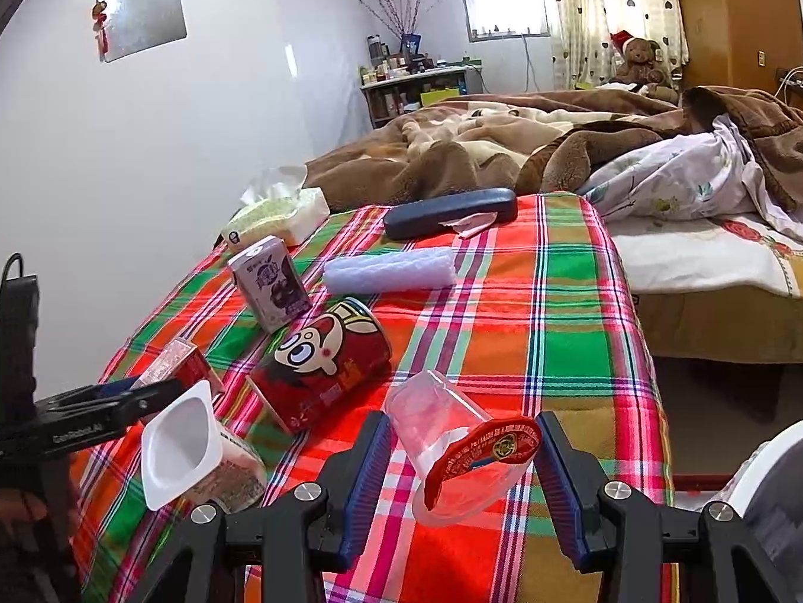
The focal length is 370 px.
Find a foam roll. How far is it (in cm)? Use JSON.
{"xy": [418, 269], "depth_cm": 28.0}
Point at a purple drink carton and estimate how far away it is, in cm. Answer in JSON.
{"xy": [266, 279], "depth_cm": 27.1}
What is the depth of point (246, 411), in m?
0.228
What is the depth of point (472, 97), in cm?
144.4
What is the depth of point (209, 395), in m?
0.157
